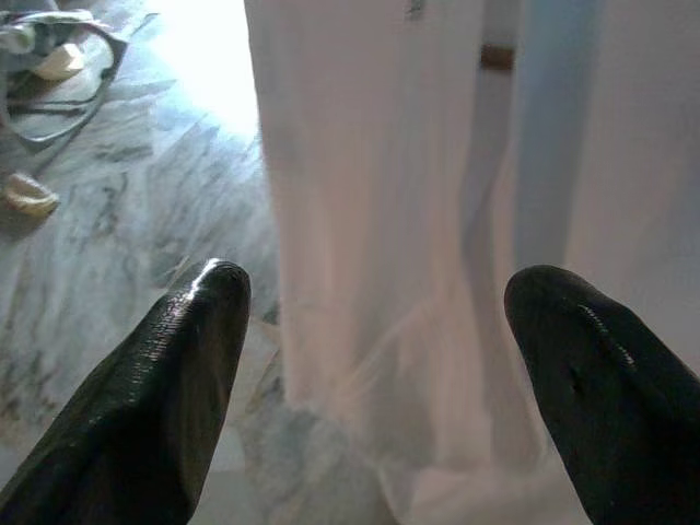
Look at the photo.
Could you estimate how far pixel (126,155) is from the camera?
48.6 inches.
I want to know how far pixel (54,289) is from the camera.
38.3 inches.
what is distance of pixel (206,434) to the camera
2.9 inches.
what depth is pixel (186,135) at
50.2 inches.
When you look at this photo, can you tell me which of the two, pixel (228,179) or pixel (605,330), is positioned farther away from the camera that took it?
Pixel (228,179).
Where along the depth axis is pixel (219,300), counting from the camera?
3.2 inches.
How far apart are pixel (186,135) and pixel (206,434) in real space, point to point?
52.8 inches.
